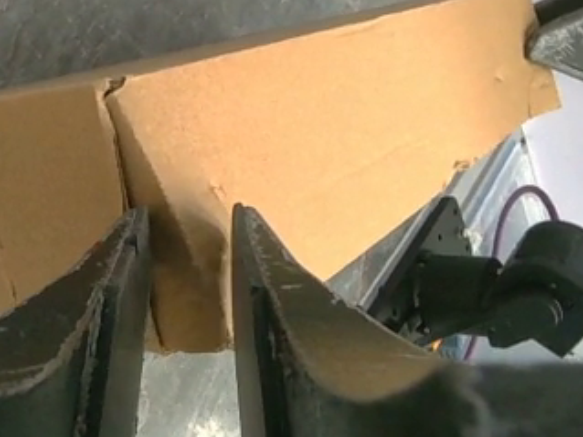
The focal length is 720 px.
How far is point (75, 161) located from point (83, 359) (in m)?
0.086

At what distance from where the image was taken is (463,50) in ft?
0.956

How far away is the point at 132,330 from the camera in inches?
4.58

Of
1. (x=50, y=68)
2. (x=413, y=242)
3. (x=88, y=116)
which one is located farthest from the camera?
(x=413, y=242)

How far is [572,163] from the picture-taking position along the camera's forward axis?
84.1 centimetres

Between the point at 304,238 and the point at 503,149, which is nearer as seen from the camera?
the point at 304,238

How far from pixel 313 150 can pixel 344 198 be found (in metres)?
0.017

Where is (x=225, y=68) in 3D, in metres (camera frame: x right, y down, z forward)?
(-0.017, -0.038, 0.178)

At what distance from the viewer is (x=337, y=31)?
22.3cm

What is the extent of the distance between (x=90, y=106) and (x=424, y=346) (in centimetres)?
50.2

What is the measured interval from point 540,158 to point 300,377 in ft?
2.744

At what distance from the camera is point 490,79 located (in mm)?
309

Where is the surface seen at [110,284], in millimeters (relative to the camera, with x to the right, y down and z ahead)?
(-26, 9, 101)

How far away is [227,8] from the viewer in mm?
442

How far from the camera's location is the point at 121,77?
0.507 ft

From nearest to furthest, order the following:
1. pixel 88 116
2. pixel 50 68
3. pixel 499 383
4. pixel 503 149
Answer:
pixel 499 383, pixel 88 116, pixel 50 68, pixel 503 149

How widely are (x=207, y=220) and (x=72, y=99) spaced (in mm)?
40

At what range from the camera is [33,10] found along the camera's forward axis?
1.073 feet

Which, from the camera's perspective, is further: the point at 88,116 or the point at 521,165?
the point at 521,165

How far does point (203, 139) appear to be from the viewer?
16.6cm

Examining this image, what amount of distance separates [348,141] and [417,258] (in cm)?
41.4

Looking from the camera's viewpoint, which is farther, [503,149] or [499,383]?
[503,149]

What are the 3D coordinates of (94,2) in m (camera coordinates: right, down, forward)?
(-0.103, -0.113, 0.357)
